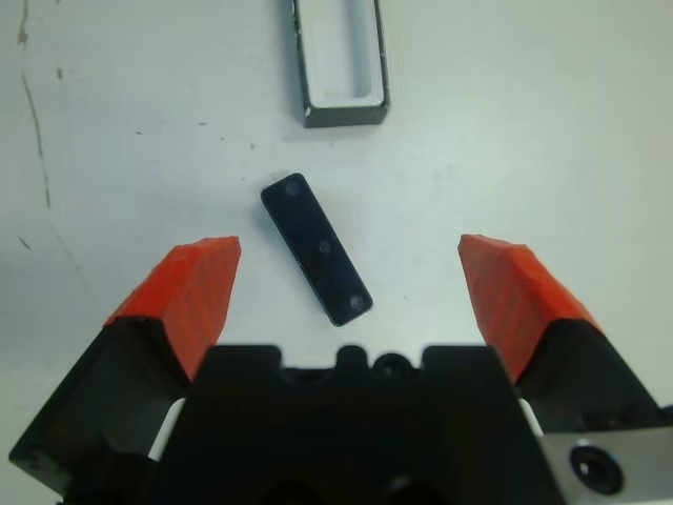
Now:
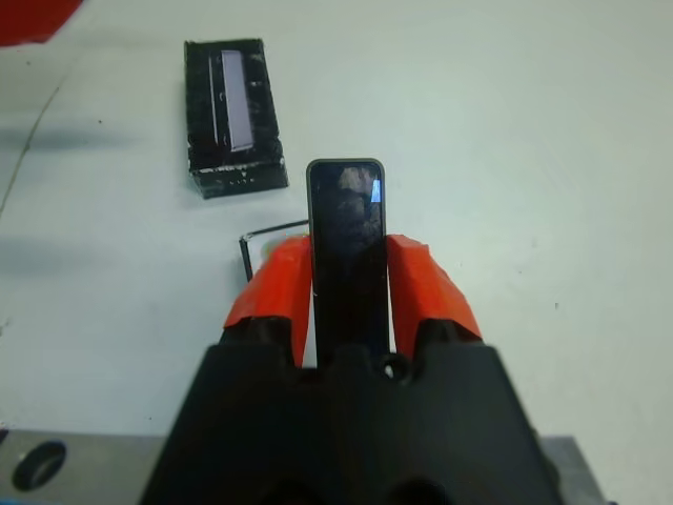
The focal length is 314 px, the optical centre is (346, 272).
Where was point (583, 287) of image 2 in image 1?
[585, 72]
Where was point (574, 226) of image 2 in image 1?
[600, 17]
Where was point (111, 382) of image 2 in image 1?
[161, 52]
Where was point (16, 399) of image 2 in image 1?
[76, 53]
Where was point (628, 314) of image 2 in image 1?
[613, 105]
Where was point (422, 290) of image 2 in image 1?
on the gripper
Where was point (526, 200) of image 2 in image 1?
out of view
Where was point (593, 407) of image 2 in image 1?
[552, 166]
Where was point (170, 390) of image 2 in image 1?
[212, 70]
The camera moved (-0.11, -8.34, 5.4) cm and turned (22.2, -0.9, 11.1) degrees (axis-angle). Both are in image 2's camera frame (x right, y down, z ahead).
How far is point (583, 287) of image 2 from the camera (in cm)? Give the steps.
Match in image 1: (585, 72)
Lens distortion: small
With the camera's turn undone = (585, 72) rotated by (-22.2, 0.9, -11.1) degrees = (527, 179)
Parallax in y = 179 − 287 = -108 px
Pixels from centre = 179 − 272 = -93 px
Depth = (focal length × move down − pixels from centre × move ahead) ÷ parallax = (314 × (-8.34) − (-93) × 5.4) ÷ (-108) = (-2618.76 − (-502.2)) ÷ (-108) = -2116.56 ÷ (-108) = 19.6 cm
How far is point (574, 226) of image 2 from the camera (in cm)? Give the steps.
Match in image 1: (600, 17)
Lens distortion: too large to triangulate
Depth ≈ 20.3 cm
